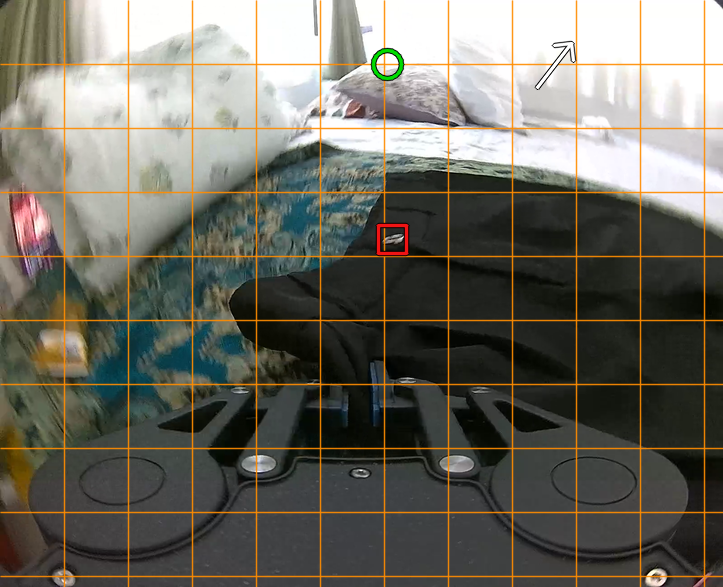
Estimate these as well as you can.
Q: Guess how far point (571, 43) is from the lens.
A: The depth at point (571, 43) is 95.5 centimeters.
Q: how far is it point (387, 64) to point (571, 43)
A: A string stretched from point (387, 64) to point (571, 43) would measure 90.6 centimeters.
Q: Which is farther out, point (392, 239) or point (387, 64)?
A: When point (392, 239) and point (387, 64) are compared by camera distance, the farther is point (387, 64).
